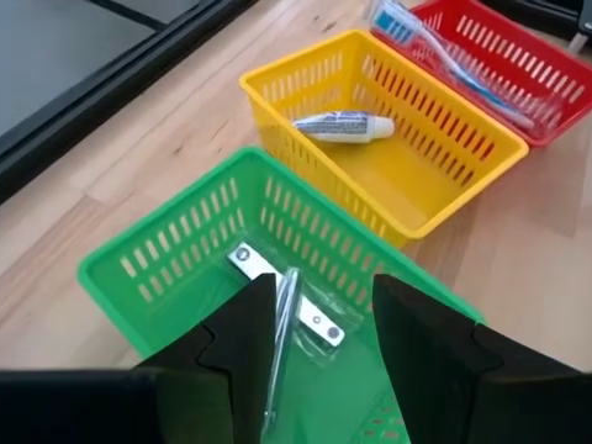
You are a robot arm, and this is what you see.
1. Depth-wise, how much farther is the spot at <98, 42> than the green basket at pixel <183, 241>, in centimetres? Return JSON.
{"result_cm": 148.5}
2. Depth-wise, how much farther is the spot at <201, 269> than the spot at <458, 387>, in centimetres? Return JSON.
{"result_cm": 17.1}
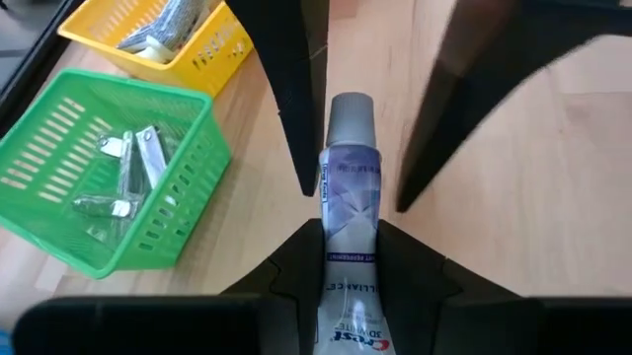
3. Depth-wise, how much farther is the green basket at pixel <109, 169> than the spot at <513, 36>, in centimetres? Return JSON.
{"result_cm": 18.7}
4. Depth-wise, how much farther is the spot at <197, 197> than the spot at <559, 16>, in centimetres? Return JSON.
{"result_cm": 14.3}
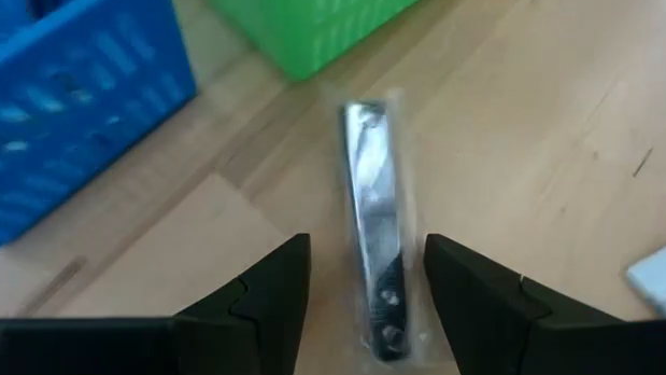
5. Depth-wise, how much farther is the spot at <336, 103> than the wrapped metal nail clipper at pixel <370, 237>, in centimetres? Return JSON.
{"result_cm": 2.5}
6. Depth-wise, how much farther is the counter at pixel <529, 135> than the spot at <17, 121>, in centimetres? Return JSON.
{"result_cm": 3.3}
